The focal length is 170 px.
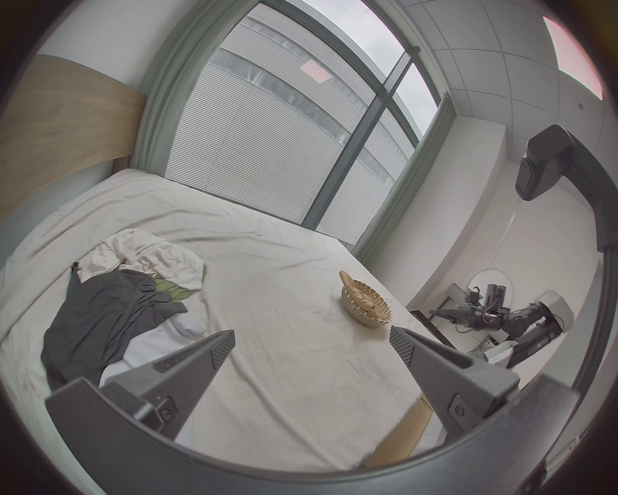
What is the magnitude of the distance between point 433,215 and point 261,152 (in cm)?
199.8

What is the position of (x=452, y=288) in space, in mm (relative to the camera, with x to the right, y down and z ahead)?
(1827, 513, 1675)

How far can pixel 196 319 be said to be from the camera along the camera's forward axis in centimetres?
31.2

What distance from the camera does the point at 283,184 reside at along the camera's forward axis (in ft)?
4.598

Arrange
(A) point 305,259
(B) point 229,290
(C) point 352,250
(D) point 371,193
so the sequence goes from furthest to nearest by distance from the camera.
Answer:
(C) point 352,250, (D) point 371,193, (A) point 305,259, (B) point 229,290

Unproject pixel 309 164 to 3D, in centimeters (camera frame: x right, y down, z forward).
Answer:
(1.5, -75.2, 141.7)

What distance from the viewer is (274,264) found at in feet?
2.391

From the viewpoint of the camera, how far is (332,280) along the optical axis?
890 millimetres

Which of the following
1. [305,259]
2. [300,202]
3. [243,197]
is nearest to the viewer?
[305,259]

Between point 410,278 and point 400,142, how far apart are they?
160.8 centimetres

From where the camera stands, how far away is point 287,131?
1172 millimetres

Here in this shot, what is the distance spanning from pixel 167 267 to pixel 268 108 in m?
1.284

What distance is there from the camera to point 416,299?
1.847m

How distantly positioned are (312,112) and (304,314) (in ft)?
4.860

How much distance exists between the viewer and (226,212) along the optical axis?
37.29 inches

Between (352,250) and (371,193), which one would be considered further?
(352,250)

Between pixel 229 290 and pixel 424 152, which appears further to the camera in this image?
pixel 424 152

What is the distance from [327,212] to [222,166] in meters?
1.050

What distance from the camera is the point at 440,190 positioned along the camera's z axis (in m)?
1.667

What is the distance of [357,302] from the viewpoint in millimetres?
622

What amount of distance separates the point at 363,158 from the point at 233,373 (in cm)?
182.4

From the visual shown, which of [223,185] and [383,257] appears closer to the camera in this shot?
[223,185]

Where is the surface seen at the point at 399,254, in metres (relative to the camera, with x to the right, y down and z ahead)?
(1.159, 0.084, 1.959)
